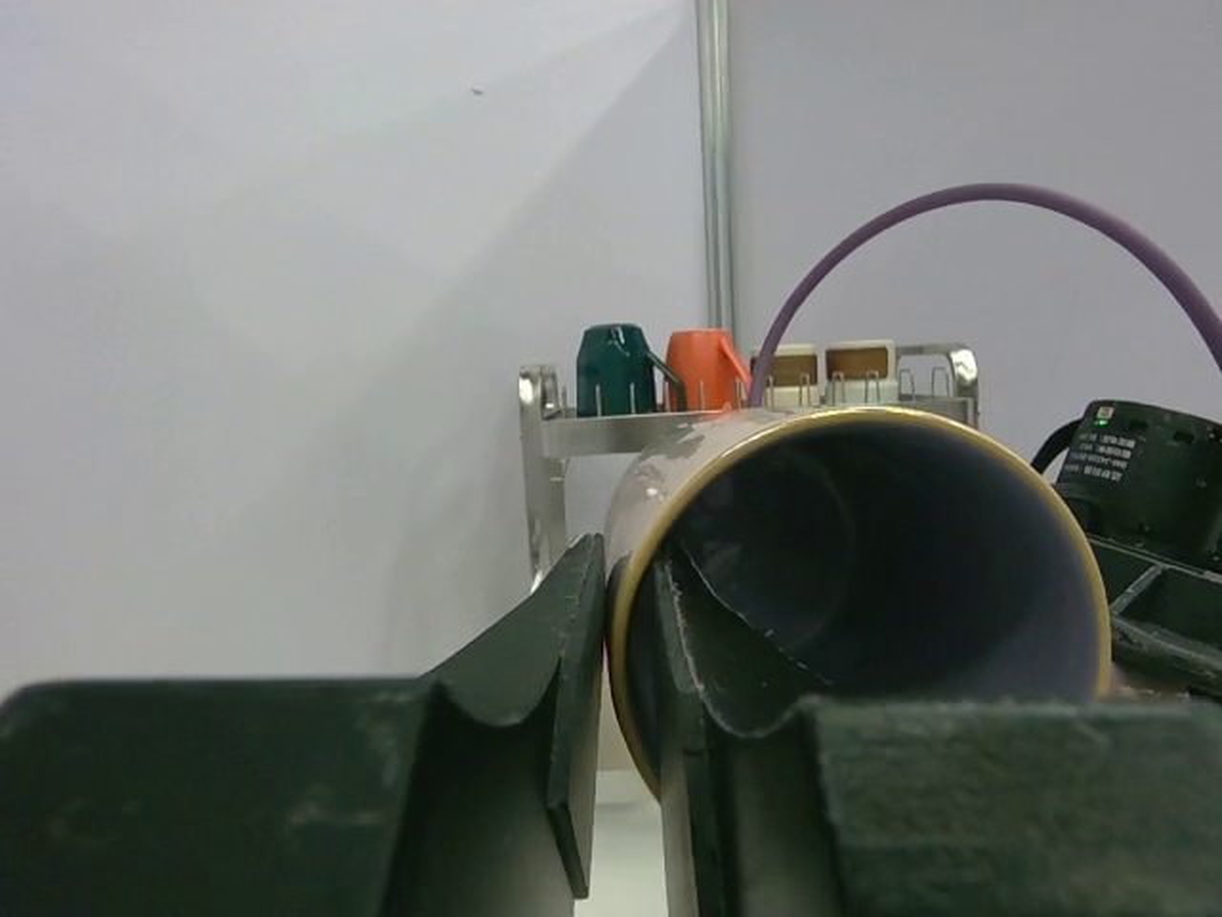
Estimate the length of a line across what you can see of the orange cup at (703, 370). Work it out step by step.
Physical span: about 6.1 cm
Edges: (682, 381), (738, 353)
Span in pixels = sqrt((738 - 682)^2 + (381 - 353)^2) = 63 px
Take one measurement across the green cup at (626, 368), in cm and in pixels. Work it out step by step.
Physical span: about 8.8 cm
Edges: (578, 372), (665, 366)
Span in pixels = sqrt((665 - 578)^2 + (372 - 366)^2) = 87 px
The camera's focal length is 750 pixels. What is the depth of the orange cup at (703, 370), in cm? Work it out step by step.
Depth = focal length * physical span / span in pixels = 750 * 6.1 / 63 = 72.6 cm
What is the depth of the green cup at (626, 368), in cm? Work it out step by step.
Depth = focal length * physical span / span in pixels = 750 * 8.8 / 87 = 75.9 cm
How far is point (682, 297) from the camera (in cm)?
101.9
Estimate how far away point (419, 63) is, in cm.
72.2
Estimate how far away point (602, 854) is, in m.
0.63
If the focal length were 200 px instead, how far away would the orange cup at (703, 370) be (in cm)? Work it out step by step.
Depth = focal length * physical span / span in pixels = 200 * 6.1 / 63 = 19.4 cm
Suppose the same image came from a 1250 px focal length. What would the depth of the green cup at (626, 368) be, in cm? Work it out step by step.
Depth = focal length * physical span / span in pixels = 1250 * 8.8 / 87 = 126.4 cm
